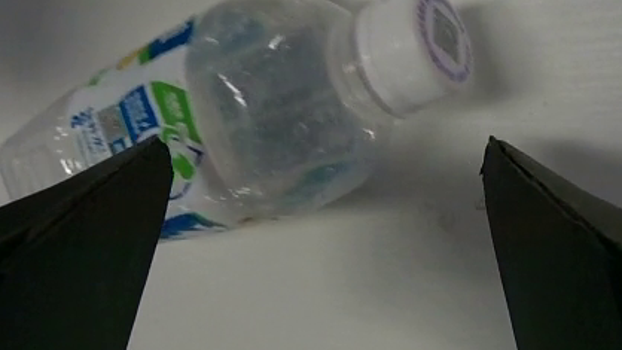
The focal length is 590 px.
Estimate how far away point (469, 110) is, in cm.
18.0
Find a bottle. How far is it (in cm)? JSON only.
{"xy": [273, 96], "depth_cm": 15.7}
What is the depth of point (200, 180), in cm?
16.1
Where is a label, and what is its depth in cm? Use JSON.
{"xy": [134, 102], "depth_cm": 17.0}
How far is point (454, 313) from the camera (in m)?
0.199
